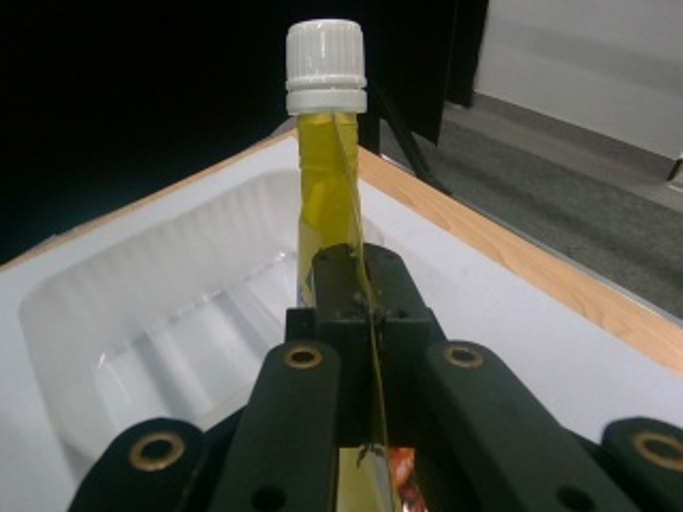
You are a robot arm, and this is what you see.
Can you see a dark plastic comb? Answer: No.
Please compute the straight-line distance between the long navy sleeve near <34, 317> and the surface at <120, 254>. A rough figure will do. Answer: Can't see any long navy sleeve.
Range to the surface at <615, 161>? A rough figure will do. Answer: 161 centimeters.
